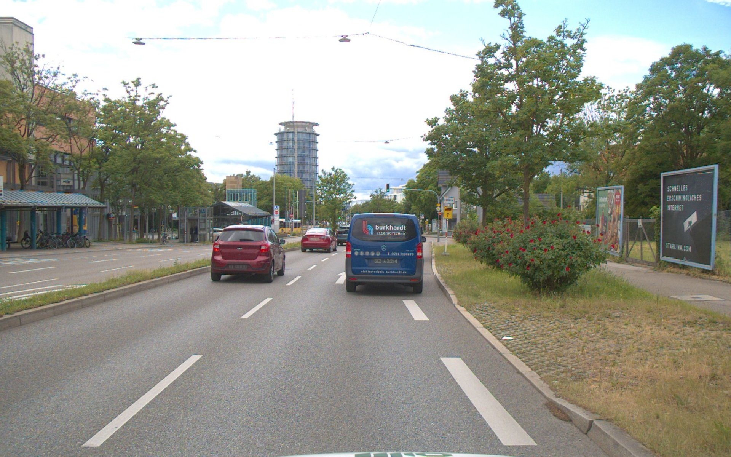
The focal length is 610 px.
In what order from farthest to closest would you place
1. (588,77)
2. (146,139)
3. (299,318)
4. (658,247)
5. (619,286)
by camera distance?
(146,139) > (658,247) > (588,77) > (619,286) > (299,318)

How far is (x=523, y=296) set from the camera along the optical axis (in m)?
12.4

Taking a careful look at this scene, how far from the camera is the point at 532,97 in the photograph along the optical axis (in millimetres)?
14139

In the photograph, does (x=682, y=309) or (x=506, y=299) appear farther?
(x=506, y=299)

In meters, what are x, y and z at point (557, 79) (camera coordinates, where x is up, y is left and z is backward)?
(3.17, -4.25, -14.04)

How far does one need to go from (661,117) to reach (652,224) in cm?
3492

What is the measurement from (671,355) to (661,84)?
165ft

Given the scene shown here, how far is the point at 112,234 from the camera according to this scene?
7402 cm

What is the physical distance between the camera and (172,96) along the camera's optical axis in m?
55.1

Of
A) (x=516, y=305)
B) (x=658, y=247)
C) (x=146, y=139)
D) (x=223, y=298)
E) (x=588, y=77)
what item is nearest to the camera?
(x=516, y=305)

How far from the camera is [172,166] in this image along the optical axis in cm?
5492

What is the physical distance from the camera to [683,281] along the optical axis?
54.0 ft

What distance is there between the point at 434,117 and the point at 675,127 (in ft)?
96.4

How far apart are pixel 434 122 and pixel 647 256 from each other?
1131 centimetres

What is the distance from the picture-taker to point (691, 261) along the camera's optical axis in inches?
740

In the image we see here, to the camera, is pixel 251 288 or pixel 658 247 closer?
pixel 251 288

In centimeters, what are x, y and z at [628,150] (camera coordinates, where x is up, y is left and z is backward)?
(659, -2375, -5692)

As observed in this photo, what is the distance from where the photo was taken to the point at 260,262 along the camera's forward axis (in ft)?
52.4

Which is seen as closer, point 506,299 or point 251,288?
point 506,299

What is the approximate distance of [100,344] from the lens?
788 cm

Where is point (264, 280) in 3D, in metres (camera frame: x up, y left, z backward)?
(-1.39, 2.83, -16.24)

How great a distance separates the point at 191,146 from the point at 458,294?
54.8 metres

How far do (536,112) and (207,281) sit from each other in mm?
9650
